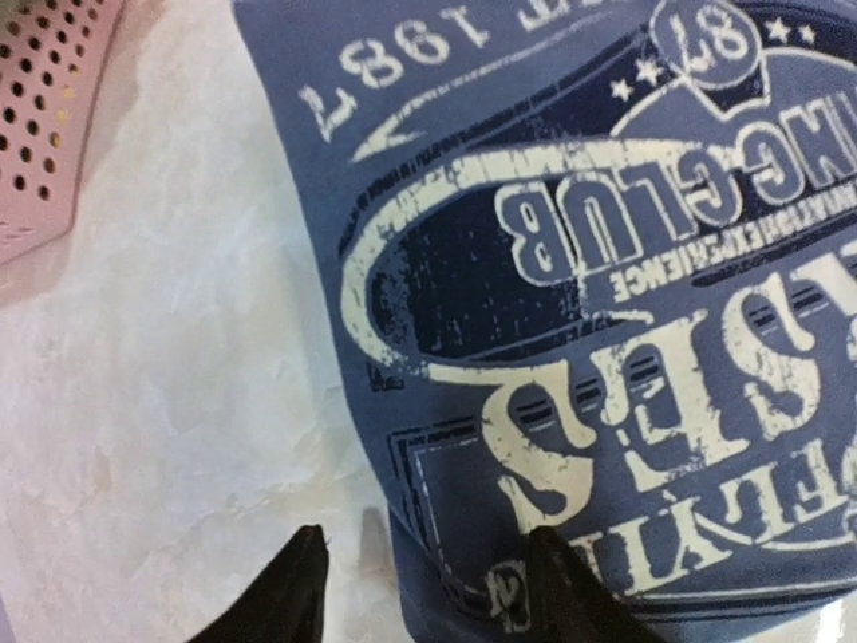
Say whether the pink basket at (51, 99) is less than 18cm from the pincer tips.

No.

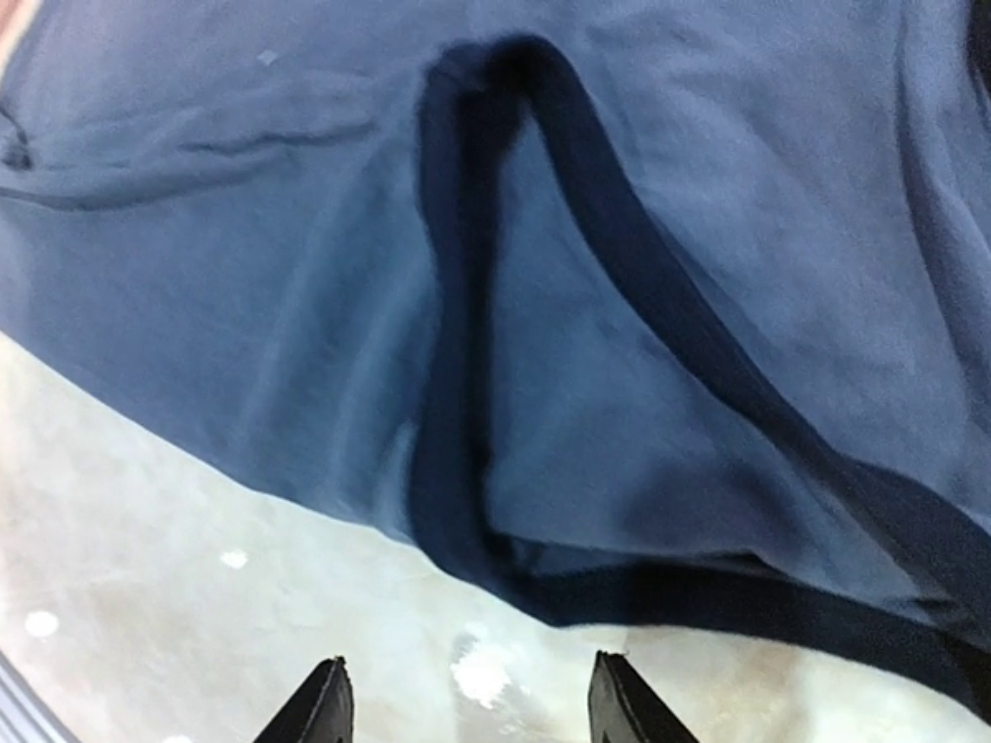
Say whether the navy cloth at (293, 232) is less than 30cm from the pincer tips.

Yes.

